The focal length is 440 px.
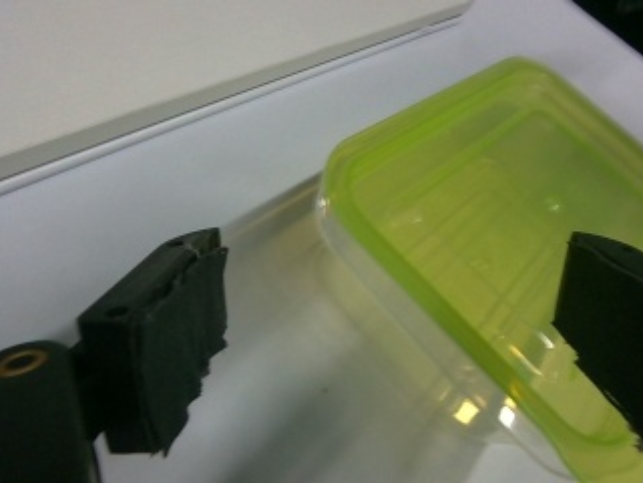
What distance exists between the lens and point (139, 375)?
0.224 ft

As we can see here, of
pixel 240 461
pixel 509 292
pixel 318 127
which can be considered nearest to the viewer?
pixel 240 461

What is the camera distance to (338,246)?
0.16 meters

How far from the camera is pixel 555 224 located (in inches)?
8.22

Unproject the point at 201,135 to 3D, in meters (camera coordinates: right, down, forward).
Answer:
(-0.047, -0.041, 0.175)

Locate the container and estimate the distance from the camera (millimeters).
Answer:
(519, 220), 202 millimeters

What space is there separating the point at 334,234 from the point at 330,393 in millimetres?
55

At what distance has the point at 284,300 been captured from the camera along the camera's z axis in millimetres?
148

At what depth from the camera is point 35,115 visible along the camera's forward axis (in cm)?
14.1

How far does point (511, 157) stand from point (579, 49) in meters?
0.20

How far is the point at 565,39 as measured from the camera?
13.52 inches

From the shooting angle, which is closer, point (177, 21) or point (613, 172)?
point (177, 21)

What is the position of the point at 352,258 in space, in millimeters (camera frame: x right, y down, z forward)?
(11, 6, 156)

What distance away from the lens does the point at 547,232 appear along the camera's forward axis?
20.4cm

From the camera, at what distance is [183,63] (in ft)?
0.57

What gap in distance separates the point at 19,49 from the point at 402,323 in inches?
6.28

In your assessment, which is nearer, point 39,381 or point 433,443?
point 39,381
